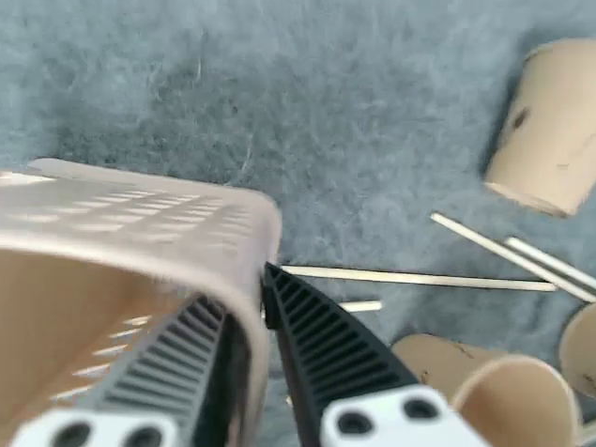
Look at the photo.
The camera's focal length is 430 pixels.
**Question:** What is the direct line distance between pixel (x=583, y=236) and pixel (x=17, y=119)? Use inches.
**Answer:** 13.3 inches

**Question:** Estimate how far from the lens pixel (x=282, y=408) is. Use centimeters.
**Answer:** 26.8 centimeters

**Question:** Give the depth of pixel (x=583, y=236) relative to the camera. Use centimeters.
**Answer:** 27.2 centimeters

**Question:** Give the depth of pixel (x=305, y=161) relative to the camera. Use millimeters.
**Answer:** 247 millimeters

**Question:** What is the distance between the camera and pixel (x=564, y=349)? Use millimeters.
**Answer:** 291 millimeters

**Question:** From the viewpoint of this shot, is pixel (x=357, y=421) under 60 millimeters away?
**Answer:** nope

